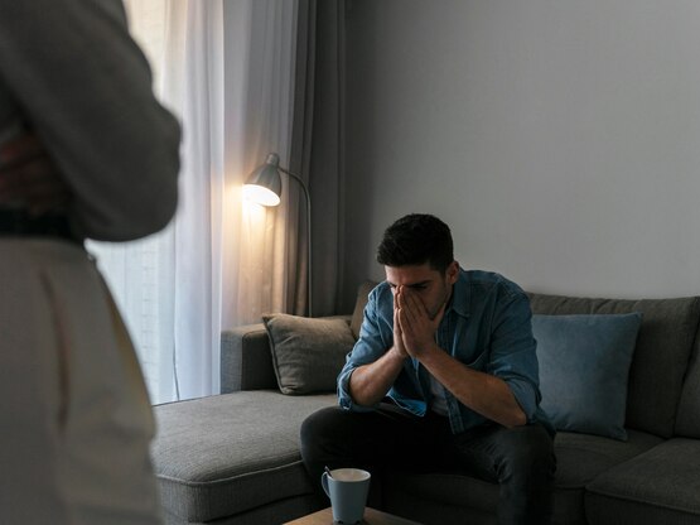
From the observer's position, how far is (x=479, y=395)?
1982mm

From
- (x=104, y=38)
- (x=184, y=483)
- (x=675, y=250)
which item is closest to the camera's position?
(x=104, y=38)

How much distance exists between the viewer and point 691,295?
9.08ft

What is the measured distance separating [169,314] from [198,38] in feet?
3.57

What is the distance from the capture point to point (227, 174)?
3297mm

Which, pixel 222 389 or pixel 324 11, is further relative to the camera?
pixel 324 11

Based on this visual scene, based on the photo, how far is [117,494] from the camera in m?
0.74

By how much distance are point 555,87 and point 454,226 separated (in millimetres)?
690

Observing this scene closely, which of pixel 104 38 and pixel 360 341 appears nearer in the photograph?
pixel 104 38

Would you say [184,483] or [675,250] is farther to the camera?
[675,250]

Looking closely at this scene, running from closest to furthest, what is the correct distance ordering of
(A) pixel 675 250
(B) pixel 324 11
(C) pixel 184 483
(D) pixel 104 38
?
1. (D) pixel 104 38
2. (C) pixel 184 483
3. (A) pixel 675 250
4. (B) pixel 324 11

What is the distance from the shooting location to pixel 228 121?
3.30 m

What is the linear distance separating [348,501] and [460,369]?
531mm

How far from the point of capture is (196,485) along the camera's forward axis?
2.02 metres

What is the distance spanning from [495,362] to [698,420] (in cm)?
78

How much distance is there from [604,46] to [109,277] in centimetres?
201

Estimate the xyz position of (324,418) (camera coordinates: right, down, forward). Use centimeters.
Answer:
(-7, 43, 222)

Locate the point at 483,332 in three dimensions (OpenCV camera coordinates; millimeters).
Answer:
(360, 188, 2174)

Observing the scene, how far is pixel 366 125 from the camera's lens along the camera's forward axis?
374 cm

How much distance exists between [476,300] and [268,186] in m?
1.26

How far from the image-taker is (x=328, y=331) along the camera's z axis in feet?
10.1

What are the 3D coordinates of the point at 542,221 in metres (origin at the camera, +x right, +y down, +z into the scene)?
(0.75, -0.16, 3.13)

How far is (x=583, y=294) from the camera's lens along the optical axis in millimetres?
3016
